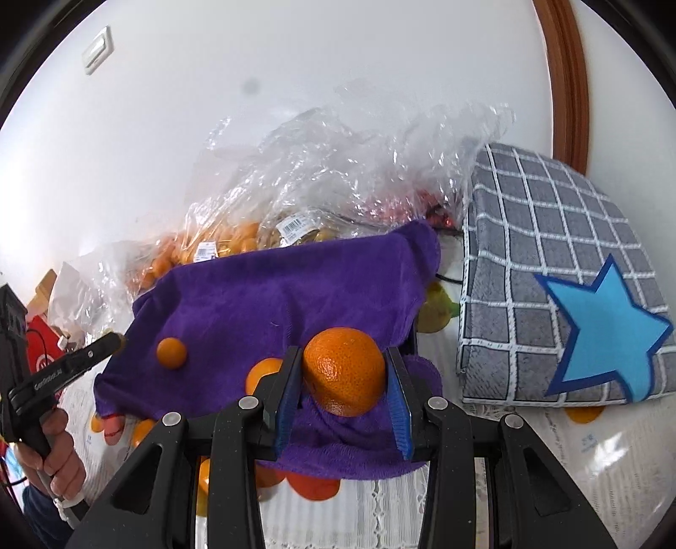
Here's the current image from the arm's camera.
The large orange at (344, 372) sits 10 centimeters from the camera.
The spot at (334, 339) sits 11 centimeters from the camera.
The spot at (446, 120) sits 21 centimeters from the camera.
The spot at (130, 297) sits 34 centimeters from the camera.
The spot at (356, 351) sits 11 centimeters from the camera.
